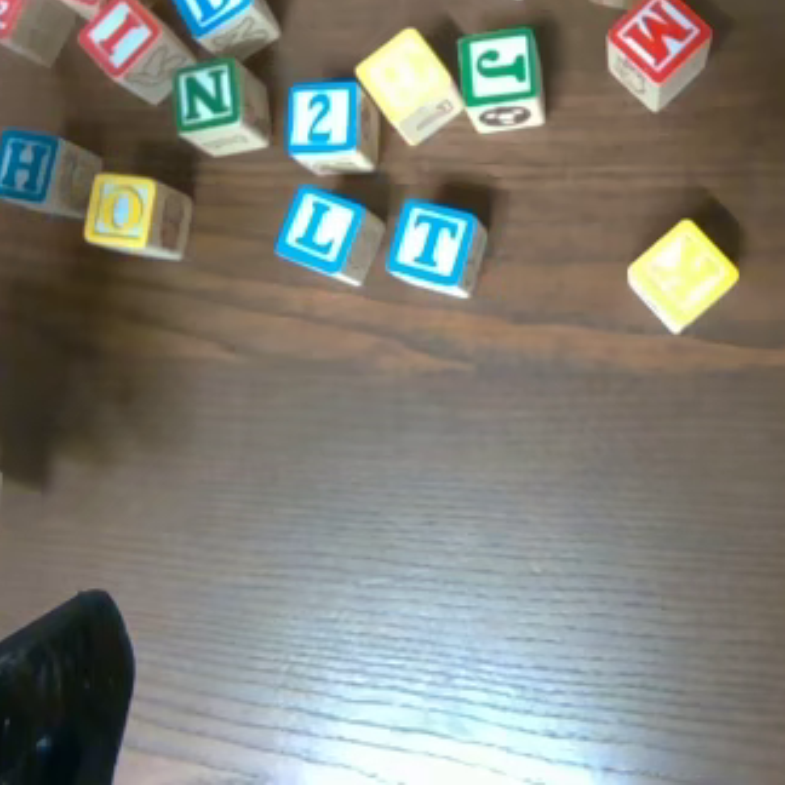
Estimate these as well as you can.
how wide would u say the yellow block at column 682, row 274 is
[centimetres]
The width across the yellow block at column 682, row 274 works out to 3.4 centimetres.
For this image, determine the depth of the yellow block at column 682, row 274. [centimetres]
The camera's distance to the yellow block at column 682, row 274 comes out to 29.1 centimetres.
